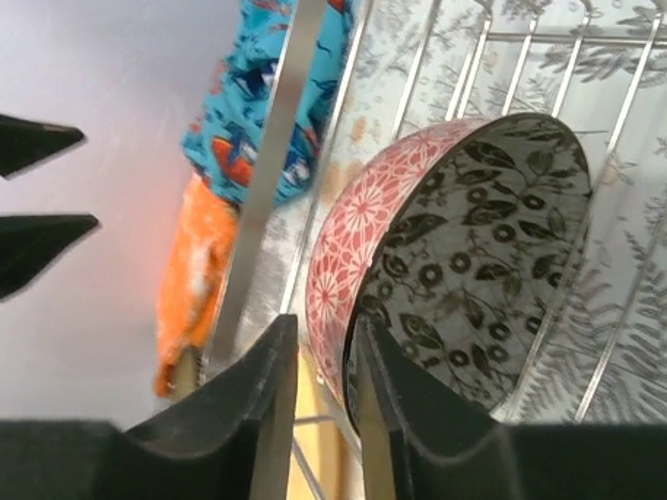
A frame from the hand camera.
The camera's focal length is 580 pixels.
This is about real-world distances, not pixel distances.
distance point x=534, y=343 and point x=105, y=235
Taking depth into account, point x=534, y=343 and point x=105, y=235 are 708 mm apart.

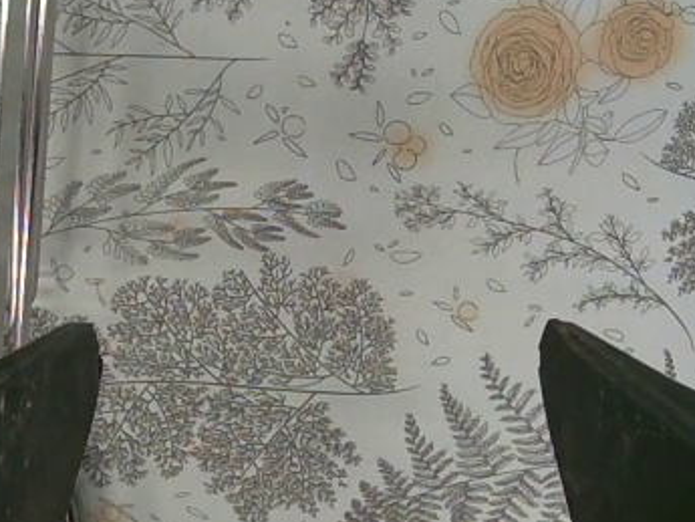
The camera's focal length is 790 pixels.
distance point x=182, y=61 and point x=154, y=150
Taking depth into account, point x=182, y=61 and point x=154, y=150 are 32 mm apart.

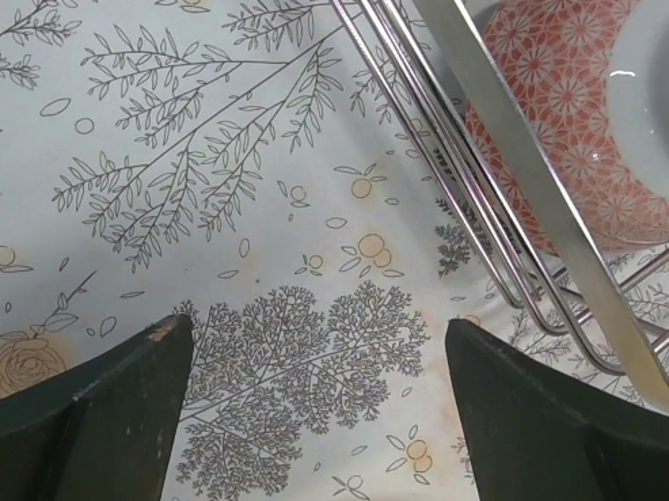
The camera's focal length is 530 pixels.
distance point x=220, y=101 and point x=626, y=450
Taking depth into account, point x=220, y=101 and point x=626, y=450 are 179 mm apart.

